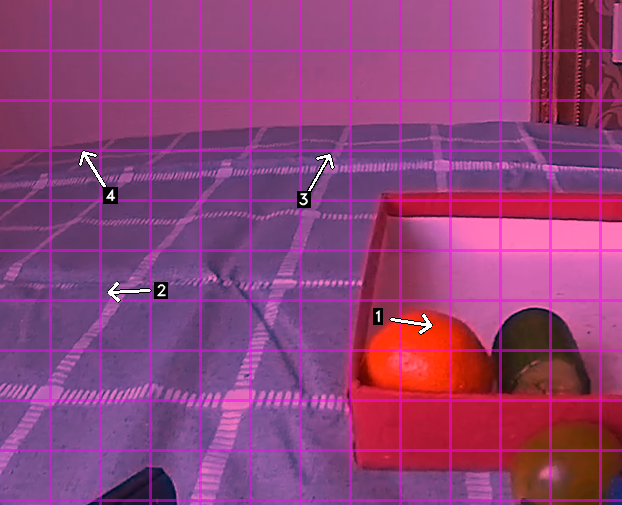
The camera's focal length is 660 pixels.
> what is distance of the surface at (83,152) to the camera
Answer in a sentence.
It's roughly 699 mm from the lens.
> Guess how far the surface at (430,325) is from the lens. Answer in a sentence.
It's about 208 mm away.
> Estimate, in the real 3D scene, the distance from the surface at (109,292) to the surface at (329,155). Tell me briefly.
Around 284 mm, point to point.
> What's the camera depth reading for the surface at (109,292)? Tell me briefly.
350 mm, roughly.
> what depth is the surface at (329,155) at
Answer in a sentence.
The depth is 581 mm.
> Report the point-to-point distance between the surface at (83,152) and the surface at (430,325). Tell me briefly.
Close to 588 mm.
